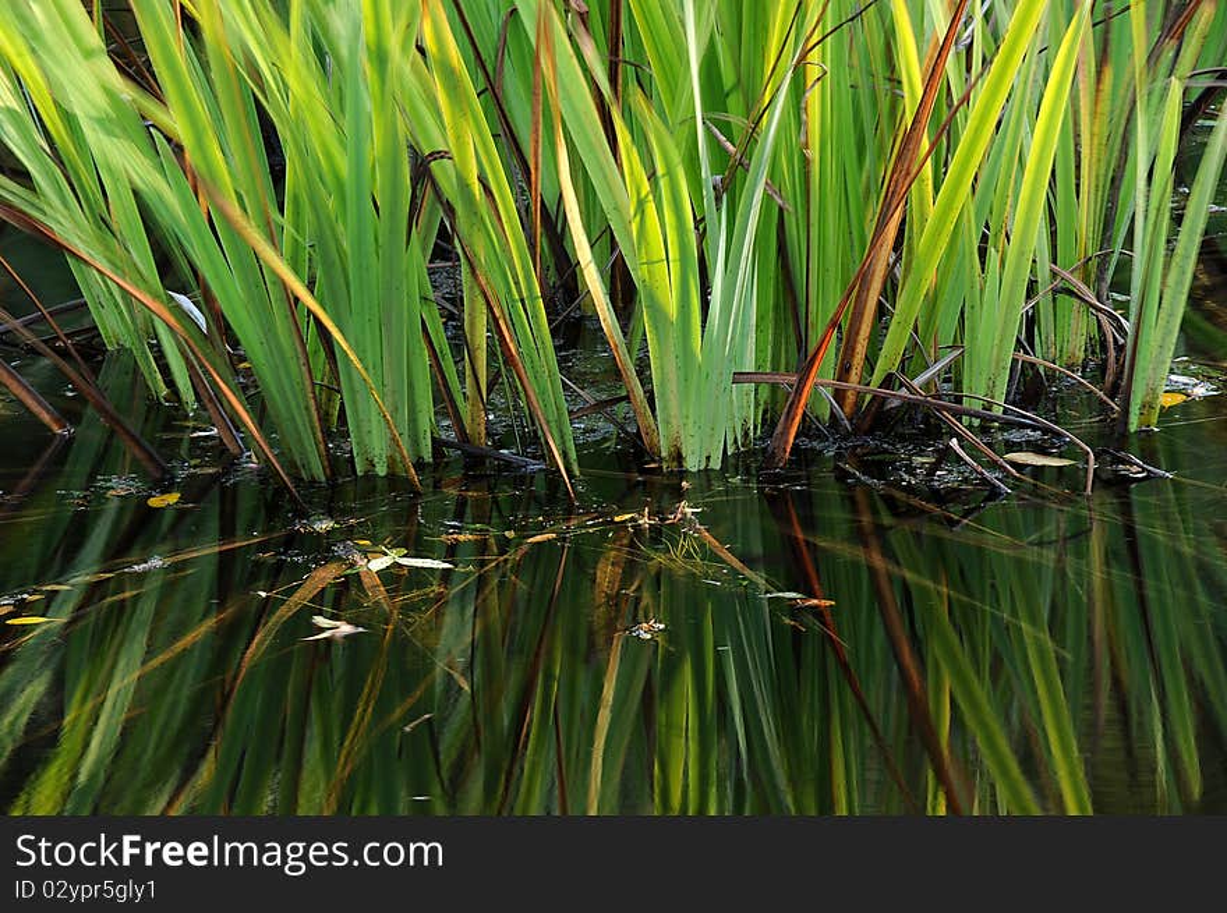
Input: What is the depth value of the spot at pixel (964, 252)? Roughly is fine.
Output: ~6 ft
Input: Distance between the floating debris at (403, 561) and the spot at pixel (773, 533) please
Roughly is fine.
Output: ~1 ft
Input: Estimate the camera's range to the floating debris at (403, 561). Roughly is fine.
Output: ~5 ft
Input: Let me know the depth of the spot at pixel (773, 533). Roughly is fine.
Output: ~6 ft
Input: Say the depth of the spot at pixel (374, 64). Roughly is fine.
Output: ~5 ft
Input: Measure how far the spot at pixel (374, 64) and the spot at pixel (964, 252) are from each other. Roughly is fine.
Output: ~2 ft
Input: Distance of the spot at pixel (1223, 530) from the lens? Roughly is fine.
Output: ~5 ft
